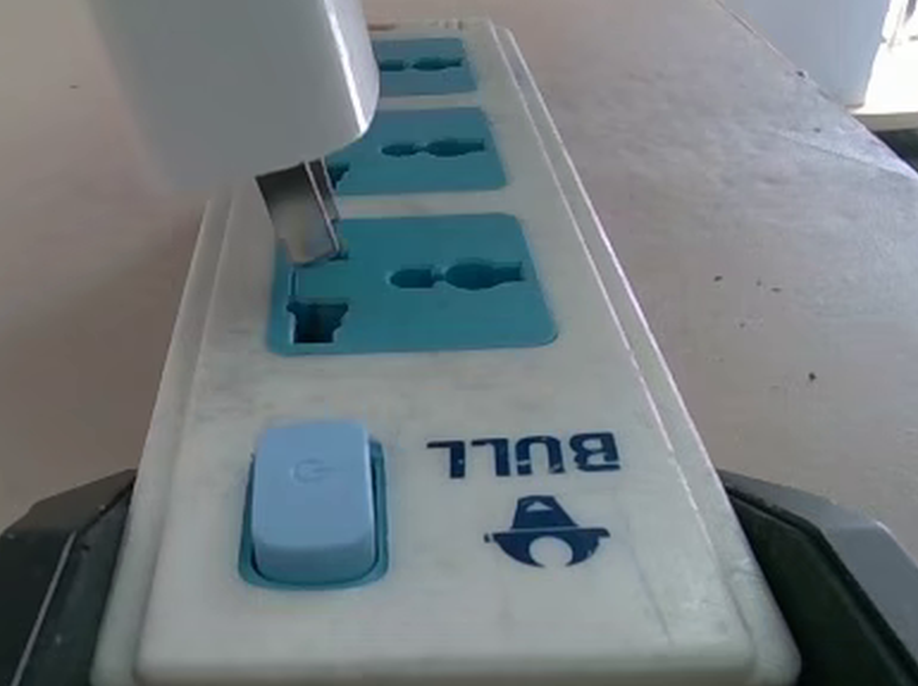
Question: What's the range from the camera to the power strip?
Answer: Around 0.074m

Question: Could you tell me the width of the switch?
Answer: Around 0.011m

